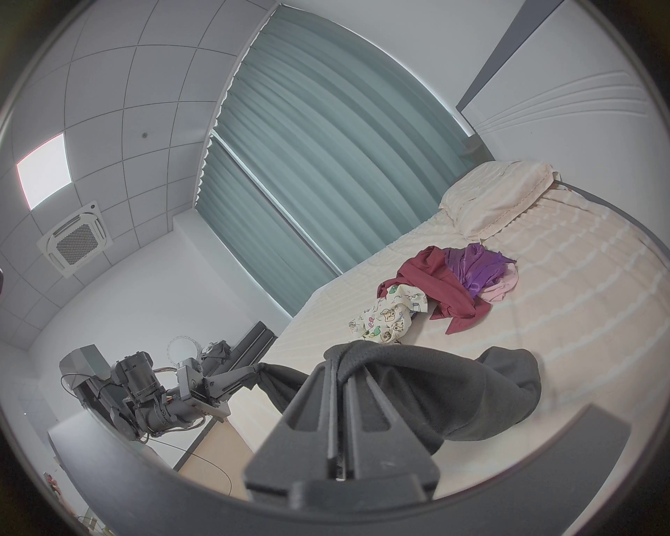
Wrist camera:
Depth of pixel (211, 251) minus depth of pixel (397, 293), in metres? Roughly 2.25 meters.
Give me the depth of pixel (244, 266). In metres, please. Roughly 3.02 meters.
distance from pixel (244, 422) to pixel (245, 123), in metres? Roughly 2.61 meters.
